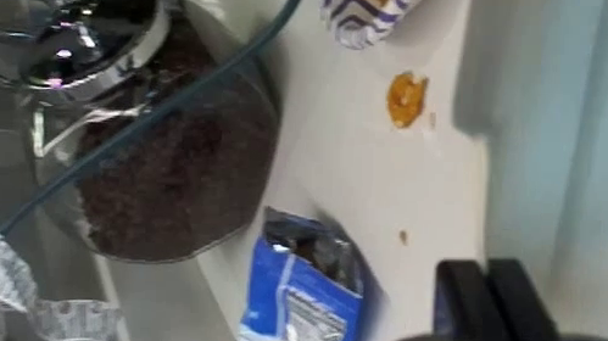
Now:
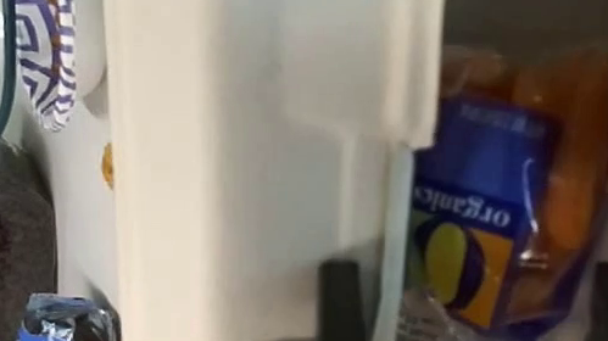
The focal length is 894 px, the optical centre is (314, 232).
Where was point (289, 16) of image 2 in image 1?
out of view
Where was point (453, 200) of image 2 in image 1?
out of view
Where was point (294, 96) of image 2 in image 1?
out of view
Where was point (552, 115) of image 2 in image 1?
out of view
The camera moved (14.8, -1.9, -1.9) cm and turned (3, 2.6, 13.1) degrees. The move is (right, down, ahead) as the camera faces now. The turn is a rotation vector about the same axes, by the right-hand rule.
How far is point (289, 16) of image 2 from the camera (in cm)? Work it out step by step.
Same point in image 1: out of view, so can't triangulate
Depth by eye ≈ 14.9 cm
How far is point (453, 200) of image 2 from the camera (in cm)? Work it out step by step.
Same point in image 1: out of view, so can't triangulate
Depth by eye ≈ 21.1 cm
